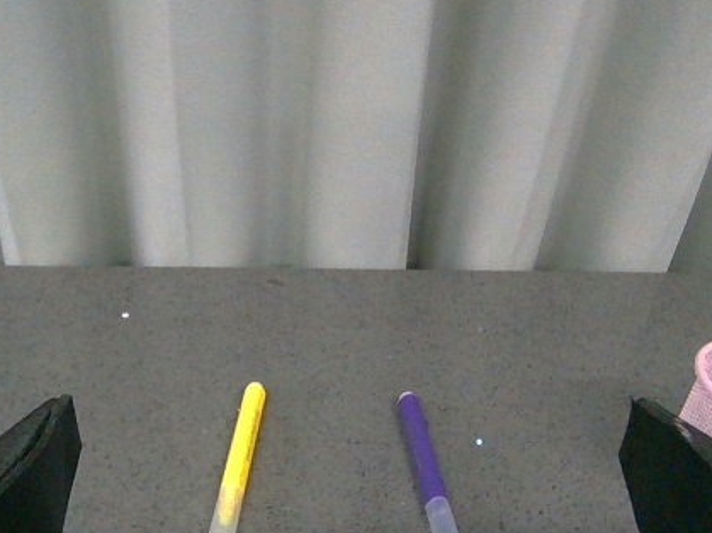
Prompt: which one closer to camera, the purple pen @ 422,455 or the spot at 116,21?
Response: the purple pen @ 422,455

